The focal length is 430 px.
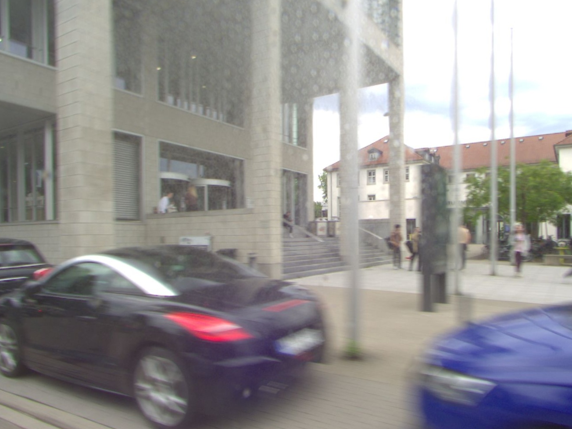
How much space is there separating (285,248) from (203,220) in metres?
3.32

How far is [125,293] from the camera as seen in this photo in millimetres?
3735

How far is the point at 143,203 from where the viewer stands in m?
15.3

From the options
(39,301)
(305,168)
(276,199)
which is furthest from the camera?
(305,168)

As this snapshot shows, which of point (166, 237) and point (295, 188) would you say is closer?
point (166, 237)

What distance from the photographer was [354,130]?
5.09 metres

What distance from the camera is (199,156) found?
62.6ft

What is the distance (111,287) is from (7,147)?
1783 centimetres

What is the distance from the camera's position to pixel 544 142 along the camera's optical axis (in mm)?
65356

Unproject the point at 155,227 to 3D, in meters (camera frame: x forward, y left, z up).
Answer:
(15.02, 4.46, -0.42)

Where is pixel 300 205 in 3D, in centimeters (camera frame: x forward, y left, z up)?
(2435, -84, 48)

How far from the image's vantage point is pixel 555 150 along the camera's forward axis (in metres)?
51.2

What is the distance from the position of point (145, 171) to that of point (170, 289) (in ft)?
40.6

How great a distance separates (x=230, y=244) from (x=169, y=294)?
31.0ft

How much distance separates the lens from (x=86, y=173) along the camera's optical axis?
306 inches

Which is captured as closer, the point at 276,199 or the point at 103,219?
the point at 103,219

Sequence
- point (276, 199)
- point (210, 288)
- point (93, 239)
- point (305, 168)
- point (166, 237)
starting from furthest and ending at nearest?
point (305, 168)
point (166, 237)
point (276, 199)
point (93, 239)
point (210, 288)

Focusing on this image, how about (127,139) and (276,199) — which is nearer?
(276,199)

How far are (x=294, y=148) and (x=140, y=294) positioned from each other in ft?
65.6

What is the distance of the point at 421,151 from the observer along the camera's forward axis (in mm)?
63161

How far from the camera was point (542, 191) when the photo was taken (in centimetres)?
2297

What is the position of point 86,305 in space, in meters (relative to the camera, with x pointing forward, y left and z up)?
(4.05, 1.84, -0.81)

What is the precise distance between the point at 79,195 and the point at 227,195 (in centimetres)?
1171
